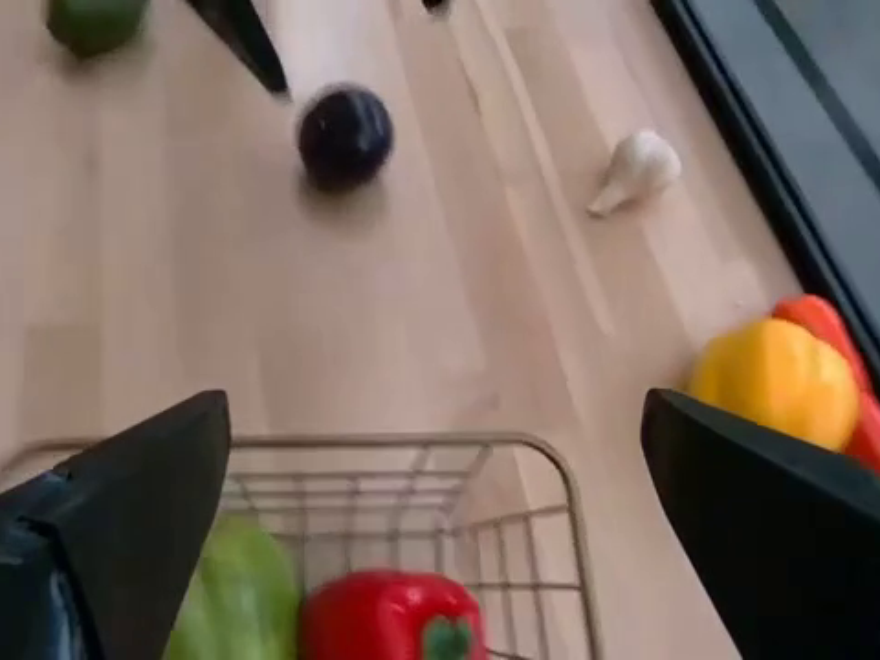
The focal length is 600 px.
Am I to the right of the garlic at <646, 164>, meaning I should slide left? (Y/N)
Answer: N.
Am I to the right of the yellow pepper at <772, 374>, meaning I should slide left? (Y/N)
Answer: N.
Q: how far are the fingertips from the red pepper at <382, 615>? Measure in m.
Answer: The gap is 0.16 metres.
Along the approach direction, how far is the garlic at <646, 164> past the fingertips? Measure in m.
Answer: Estimated 0.33 metres.
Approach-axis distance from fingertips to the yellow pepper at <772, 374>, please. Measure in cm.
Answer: Roughly 19 centimetres ahead of the tips.
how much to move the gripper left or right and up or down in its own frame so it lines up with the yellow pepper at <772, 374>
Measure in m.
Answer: Shift 0.20 metres right and 0.08 metres down.
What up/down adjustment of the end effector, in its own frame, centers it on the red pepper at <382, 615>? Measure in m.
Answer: Move the gripper 0.14 metres down.
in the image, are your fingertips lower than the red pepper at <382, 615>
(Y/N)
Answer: N.
